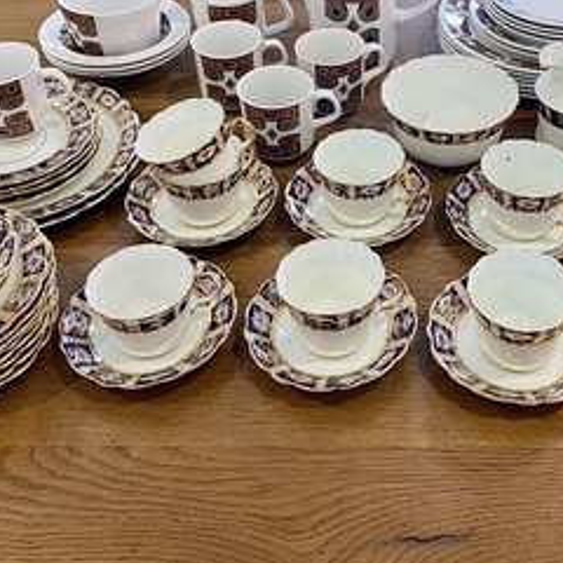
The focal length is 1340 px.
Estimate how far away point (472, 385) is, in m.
0.944
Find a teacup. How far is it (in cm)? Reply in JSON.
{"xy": [519, 306], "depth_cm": 99.7}
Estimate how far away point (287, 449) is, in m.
0.925
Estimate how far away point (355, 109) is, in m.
1.215
